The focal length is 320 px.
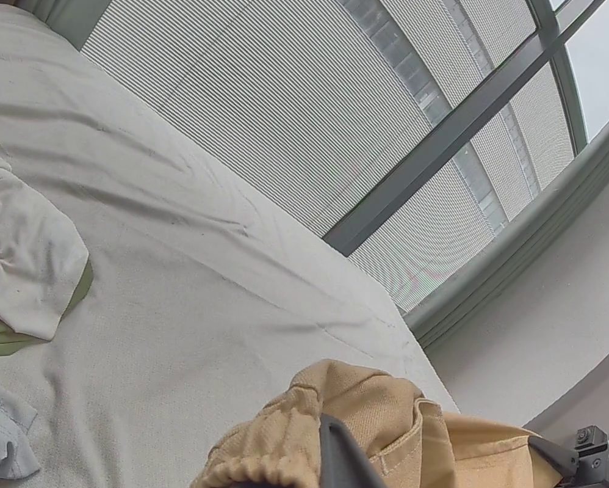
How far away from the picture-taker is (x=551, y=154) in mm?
1575

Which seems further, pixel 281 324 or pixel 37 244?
pixel 281 324

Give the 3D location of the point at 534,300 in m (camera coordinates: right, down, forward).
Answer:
(1.449, 0.345, 1.708)

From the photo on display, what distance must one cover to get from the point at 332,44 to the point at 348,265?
918 mm

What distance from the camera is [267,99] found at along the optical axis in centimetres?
114.5

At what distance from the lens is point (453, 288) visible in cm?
173.7

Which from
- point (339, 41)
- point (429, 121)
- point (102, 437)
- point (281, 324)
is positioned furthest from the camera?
point (429, 121)

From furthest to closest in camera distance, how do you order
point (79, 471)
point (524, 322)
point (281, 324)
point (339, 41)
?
point (524, 322) > point (339, 41) > point (281, 324) > point (79, 471)

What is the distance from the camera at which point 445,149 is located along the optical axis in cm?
135.0

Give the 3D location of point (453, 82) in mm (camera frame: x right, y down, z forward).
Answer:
(695, -759, 1307)

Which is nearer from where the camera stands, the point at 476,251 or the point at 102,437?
the point at 102,437

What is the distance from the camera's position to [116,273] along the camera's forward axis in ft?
1.16

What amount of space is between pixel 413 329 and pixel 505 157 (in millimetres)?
1114

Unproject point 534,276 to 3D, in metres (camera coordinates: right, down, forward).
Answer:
(1.492, 0.200, 1.766)

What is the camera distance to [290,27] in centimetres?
102.2

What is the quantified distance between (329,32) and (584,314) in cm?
200.4

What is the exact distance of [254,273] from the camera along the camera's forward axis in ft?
2.08

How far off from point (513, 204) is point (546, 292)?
0.60 m

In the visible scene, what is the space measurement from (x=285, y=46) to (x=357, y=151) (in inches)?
21.35

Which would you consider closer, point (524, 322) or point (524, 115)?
point (524, 115)

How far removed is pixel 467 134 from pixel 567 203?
0.98 metres

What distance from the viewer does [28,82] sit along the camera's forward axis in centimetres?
44.2

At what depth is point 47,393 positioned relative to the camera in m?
0.20
